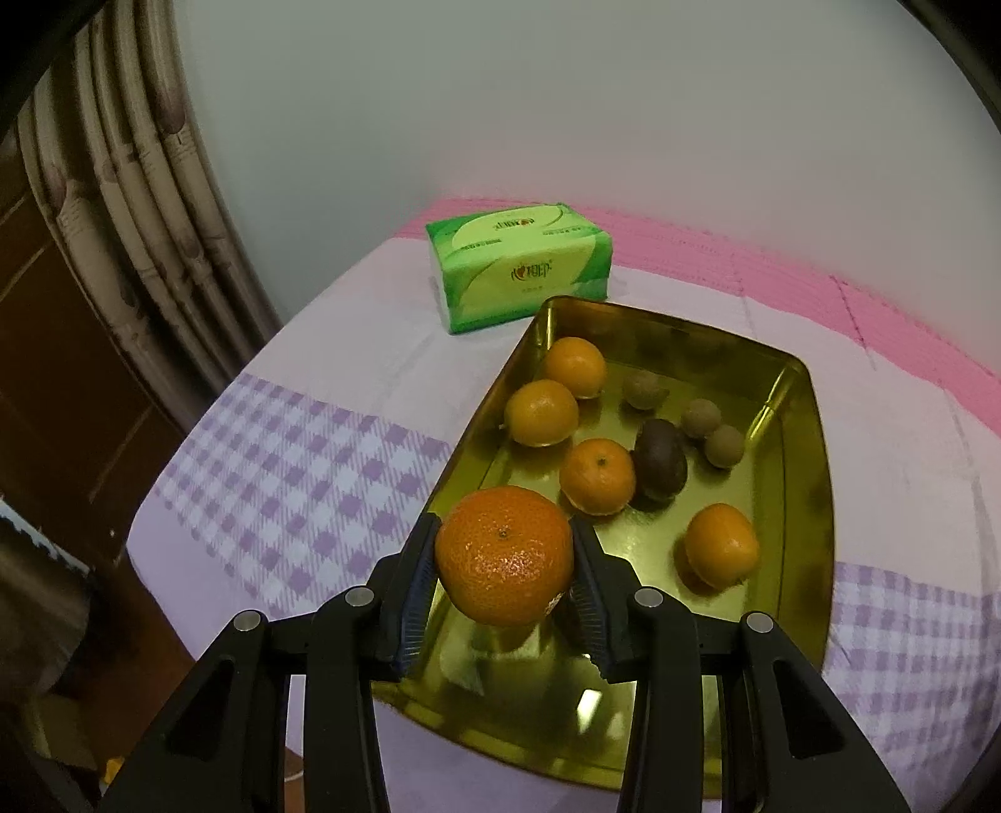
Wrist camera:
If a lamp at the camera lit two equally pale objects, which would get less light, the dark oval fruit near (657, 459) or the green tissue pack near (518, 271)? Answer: The green tissue pack.
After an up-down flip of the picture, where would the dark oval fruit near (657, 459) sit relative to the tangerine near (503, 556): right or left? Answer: Right.
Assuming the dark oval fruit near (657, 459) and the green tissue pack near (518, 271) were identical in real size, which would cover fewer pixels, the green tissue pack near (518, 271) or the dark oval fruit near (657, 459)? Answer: The green tissue pack.
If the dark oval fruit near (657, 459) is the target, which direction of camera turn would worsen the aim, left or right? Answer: Left.
